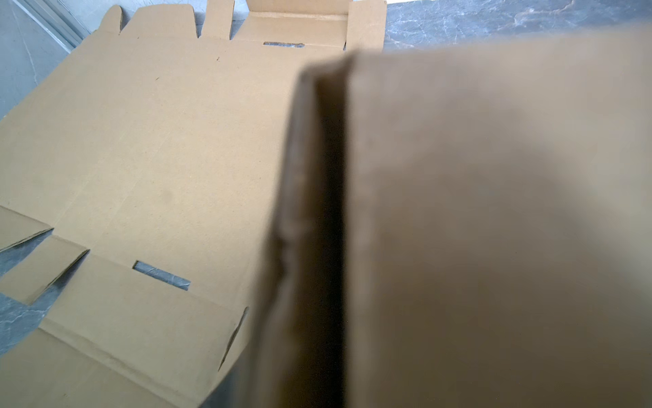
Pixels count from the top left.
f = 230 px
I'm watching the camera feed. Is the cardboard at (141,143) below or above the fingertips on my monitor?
Above
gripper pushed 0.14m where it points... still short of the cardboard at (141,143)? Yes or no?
Yes
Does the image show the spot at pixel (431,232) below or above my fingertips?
Above
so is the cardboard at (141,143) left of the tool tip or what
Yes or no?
Yes
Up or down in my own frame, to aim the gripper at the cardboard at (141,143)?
Up
